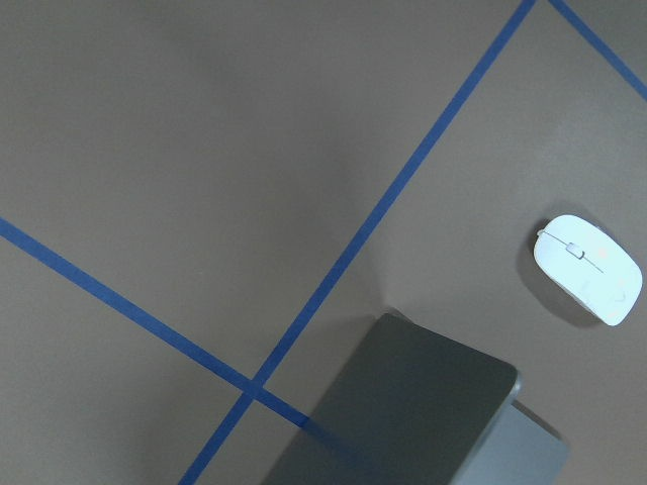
Query: What's the actual width across the mouse? Tell me briefly.
Result: About 2.3 inches, judging by the image.
